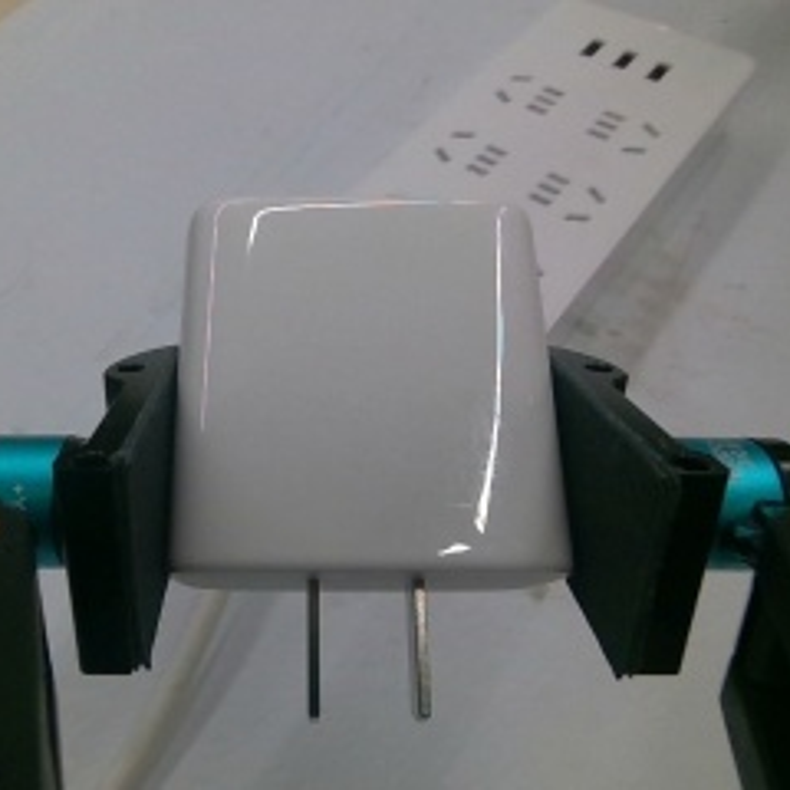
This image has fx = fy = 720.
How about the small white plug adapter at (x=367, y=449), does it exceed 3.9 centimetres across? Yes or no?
yes

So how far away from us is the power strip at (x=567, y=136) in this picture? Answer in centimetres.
roughly 26 centimetres

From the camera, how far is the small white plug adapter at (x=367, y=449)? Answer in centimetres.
roughly 10 centimetres

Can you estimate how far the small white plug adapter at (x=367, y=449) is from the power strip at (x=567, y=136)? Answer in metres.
roughly 0.22 metres

